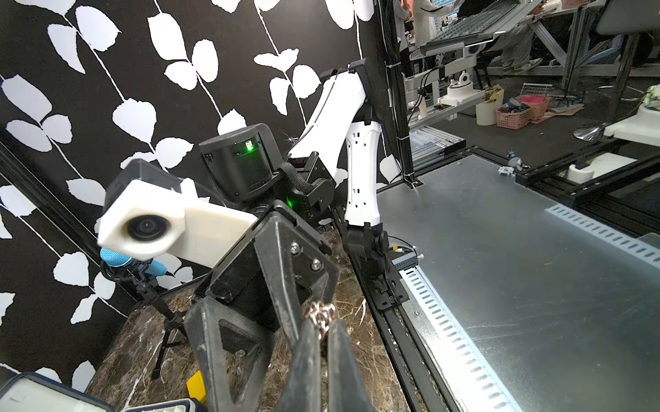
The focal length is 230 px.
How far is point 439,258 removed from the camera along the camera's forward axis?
54.0 centimetres

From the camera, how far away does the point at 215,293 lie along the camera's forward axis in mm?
144

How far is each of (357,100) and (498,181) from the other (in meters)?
0.561

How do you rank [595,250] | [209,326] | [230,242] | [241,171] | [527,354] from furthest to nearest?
[595,250] → [527,354] → [241,171] → [230,242] → [209,326]

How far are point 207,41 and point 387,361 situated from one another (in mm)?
764

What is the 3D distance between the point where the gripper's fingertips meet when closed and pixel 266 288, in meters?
0.064

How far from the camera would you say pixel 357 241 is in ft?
1.530

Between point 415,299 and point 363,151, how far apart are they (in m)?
0.306

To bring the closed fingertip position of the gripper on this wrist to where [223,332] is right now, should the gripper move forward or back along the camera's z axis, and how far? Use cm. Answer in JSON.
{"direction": "forward", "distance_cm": 3.8}

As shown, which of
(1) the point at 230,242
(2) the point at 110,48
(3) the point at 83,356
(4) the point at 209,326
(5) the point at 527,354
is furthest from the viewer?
(3) the point at 83,356

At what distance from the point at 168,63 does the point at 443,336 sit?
2.700 ft

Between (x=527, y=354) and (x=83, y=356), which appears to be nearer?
(x=527, y=354)

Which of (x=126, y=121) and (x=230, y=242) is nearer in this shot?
(x=230, y=242)

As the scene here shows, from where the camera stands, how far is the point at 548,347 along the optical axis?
1.161ft

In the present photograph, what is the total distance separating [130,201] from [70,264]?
2.740 feet

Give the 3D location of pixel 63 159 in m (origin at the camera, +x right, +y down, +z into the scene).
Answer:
(-0.695, -0.100, 0.614)

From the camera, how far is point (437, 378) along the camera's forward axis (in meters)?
0.367

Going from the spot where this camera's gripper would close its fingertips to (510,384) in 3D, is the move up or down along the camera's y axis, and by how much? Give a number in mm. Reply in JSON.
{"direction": "down", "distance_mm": 201}

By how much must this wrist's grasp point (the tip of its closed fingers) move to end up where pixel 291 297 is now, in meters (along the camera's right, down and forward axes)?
(-0.017, -0.004, 0.023)

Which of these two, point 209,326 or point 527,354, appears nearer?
point 209,326

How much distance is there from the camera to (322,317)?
104 millimetres

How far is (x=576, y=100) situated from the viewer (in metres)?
2.497

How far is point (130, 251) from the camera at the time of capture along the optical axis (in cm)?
12.5

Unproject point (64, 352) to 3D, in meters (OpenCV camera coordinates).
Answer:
(-0.635, 0.351, 0.562)

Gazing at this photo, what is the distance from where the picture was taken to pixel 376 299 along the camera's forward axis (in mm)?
496

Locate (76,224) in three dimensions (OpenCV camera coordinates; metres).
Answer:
(-0.730, 0.068, 0.679)

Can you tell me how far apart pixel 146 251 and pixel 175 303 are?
732 mm
